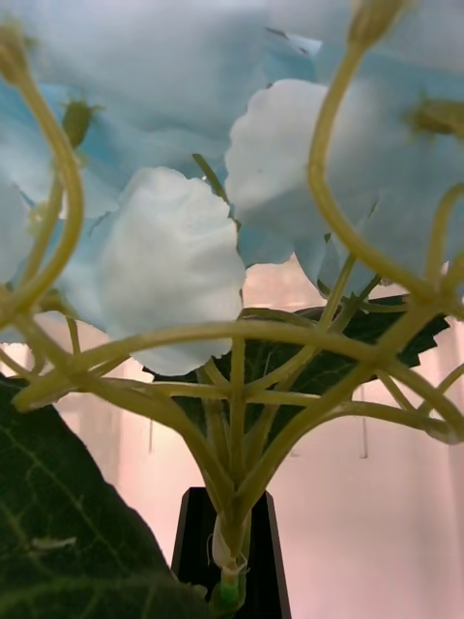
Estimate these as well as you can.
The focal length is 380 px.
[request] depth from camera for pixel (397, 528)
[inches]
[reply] 9.8 in
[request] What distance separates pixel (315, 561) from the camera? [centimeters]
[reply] 25.6 cm
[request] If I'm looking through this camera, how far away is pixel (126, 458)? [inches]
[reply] 11.6 in
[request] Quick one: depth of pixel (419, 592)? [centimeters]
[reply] 23.8 cm
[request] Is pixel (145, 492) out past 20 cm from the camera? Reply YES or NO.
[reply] YES
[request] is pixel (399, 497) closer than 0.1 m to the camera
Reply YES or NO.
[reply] NO
